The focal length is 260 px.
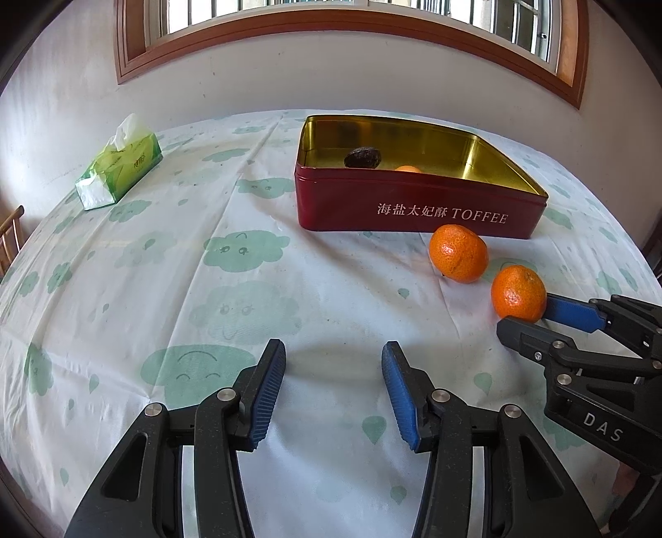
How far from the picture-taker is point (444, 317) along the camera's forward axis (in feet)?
0.47

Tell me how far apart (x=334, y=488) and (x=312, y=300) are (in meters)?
0.10

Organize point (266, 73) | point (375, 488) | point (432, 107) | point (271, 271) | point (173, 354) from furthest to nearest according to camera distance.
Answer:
1. point (432, 107)
2. point (266, 73)
3. point (271, 271)
4. point (173, 354)
5. point (375, 488)

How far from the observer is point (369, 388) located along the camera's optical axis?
0.12 metres

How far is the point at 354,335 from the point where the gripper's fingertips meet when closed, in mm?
14

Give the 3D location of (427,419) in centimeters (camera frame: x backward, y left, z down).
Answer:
(-6.8, -3.0, 4.4)

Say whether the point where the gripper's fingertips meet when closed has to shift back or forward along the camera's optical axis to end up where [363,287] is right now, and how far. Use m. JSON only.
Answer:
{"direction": "forward", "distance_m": 0.026}

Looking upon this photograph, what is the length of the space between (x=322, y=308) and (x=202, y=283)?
0.277 ft

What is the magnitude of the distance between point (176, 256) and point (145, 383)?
4.02 inches

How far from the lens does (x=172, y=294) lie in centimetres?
14.9

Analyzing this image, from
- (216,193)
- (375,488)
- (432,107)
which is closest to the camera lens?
(375,488)

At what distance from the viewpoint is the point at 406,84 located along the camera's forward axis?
505 millimetres

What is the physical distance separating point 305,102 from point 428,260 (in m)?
0.62

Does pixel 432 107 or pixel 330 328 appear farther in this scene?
pixel 432 107

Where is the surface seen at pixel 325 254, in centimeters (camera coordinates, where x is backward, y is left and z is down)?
(-17.5, 0.5, -1.7)

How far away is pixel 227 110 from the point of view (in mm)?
559

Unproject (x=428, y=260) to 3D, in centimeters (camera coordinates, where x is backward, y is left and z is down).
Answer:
(-17.5, -7.0, -1.4)

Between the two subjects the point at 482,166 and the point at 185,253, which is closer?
the point at 185,253

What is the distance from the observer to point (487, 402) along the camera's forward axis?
0.11 meters

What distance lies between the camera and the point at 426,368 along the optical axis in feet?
0.40

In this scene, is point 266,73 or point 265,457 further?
point 266,73

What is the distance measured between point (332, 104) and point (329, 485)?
734 millimetres

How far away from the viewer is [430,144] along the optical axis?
0.30m

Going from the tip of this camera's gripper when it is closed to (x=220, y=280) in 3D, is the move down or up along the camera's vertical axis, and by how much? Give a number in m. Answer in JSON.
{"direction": "up", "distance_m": 0.035}

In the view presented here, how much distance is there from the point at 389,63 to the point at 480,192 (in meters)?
0.57

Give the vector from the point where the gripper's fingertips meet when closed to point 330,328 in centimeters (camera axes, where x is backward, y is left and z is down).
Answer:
(-0.7, 0.1, -0.8)

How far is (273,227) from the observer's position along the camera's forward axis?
19.3 centimetres
